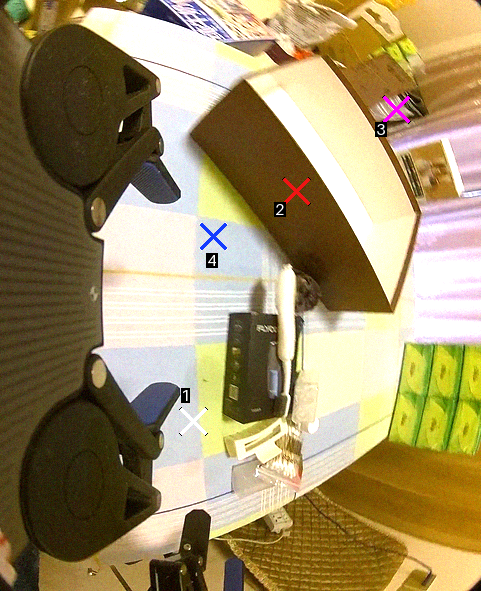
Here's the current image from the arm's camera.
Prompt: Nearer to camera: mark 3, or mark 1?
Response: mark 1

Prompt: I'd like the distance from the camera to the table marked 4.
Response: 32.2 centimetres

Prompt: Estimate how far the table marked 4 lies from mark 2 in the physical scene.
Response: 11.0 centimetres

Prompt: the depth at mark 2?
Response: 28.5 centimetres

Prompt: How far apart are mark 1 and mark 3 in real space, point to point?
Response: 160.4 centimetres

